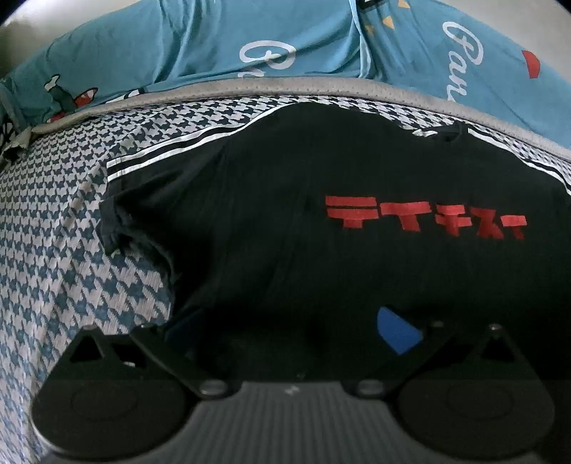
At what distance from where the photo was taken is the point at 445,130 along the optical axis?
25.7 centimetres

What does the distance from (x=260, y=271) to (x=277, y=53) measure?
0.302m

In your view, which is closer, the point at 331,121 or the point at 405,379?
the point at 405,379

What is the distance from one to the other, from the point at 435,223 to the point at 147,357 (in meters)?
0.208

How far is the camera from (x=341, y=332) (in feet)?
0.486

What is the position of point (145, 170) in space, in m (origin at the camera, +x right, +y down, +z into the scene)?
(-0.140, -0.072, 0.219)

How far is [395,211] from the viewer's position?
19.5 cm

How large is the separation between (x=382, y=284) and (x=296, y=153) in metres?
0.126

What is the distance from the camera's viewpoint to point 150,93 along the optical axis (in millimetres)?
295

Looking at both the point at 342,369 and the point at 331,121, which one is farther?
the point at 331,121

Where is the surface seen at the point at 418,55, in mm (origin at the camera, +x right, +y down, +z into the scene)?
(179, -270, 273)

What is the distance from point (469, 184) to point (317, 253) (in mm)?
174

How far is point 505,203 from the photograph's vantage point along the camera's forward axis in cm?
20.7

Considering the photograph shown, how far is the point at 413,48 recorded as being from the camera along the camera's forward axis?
0.267 metres

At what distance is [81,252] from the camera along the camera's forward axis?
0.579 ft

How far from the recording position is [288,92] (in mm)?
300

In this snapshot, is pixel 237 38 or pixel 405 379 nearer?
pixel 405 379

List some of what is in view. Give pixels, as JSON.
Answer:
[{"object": "houndstooth cover", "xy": [53, 250]}]
